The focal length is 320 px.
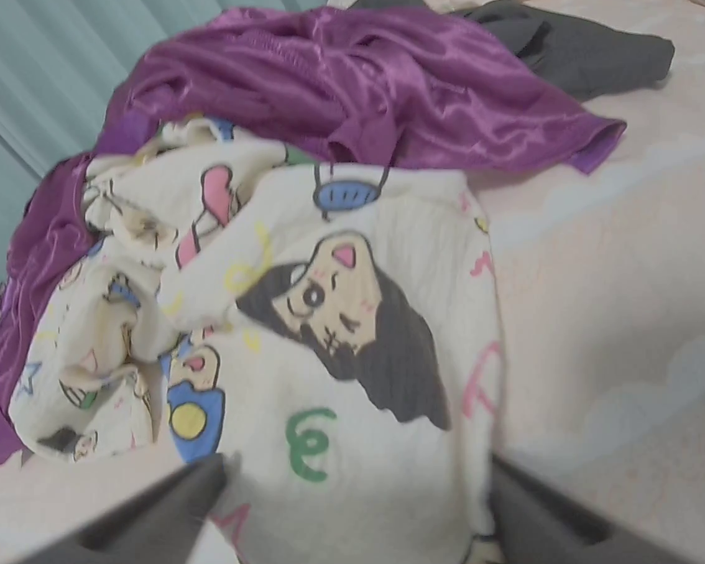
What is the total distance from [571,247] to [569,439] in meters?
0.070

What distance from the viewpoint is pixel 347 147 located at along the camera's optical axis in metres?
0.147

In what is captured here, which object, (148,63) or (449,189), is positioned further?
(148,63)

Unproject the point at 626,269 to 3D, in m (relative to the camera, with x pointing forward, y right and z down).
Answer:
(0.093, 0.097, -0.005)

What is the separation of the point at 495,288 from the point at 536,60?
0.490 feet

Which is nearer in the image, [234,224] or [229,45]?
[234,224]

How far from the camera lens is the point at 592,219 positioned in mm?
111

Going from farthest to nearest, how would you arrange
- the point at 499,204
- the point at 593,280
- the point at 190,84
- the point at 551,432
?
the point at 190,84 → the point at 499,204 → the point at 593,280 → the point at 551,432

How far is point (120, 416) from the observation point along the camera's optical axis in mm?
145

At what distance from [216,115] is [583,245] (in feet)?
0.596

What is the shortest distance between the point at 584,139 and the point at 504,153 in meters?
0.041

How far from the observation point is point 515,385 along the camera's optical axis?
0.291 feet

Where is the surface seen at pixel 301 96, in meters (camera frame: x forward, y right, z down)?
(0.148, -0.025, -0.093)

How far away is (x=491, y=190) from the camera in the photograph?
0.140 m

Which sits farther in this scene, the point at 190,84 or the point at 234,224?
the point at 190,84

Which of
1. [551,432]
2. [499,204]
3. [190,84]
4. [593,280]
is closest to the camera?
[551,432]

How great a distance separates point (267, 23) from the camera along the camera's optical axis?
0.162 meters

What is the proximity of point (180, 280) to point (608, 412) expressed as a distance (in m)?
0.141

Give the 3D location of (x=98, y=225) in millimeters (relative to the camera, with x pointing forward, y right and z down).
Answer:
(156, -150, -35)

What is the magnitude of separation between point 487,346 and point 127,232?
154mm

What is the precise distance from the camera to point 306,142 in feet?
0.485

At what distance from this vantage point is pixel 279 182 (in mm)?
103

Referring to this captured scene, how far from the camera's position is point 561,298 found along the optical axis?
99 millimetres
